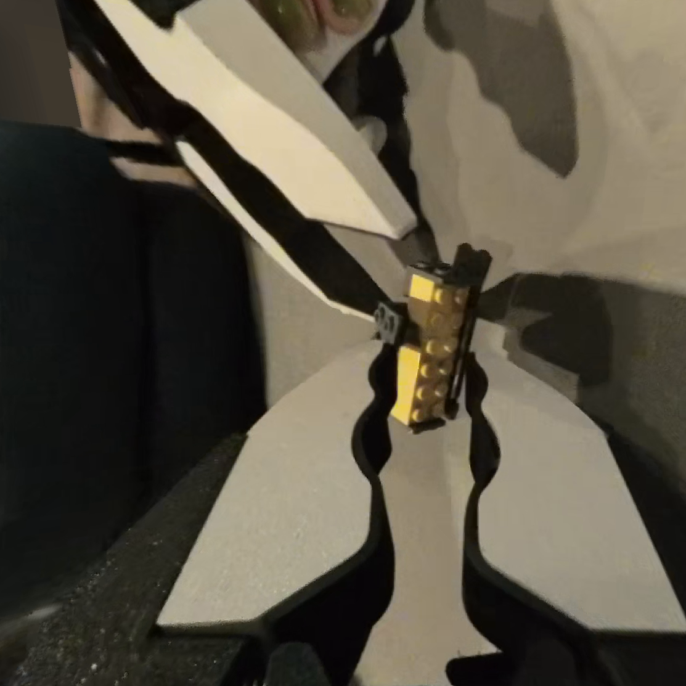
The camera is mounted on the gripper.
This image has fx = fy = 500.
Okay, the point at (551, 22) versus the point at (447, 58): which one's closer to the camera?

the point at (551, 22)

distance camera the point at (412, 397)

14.7 centimetres

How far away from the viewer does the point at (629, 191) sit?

11.2 centimetres

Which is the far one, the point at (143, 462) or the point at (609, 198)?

the point at (143, 462)

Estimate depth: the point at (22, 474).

27.1 centimetres

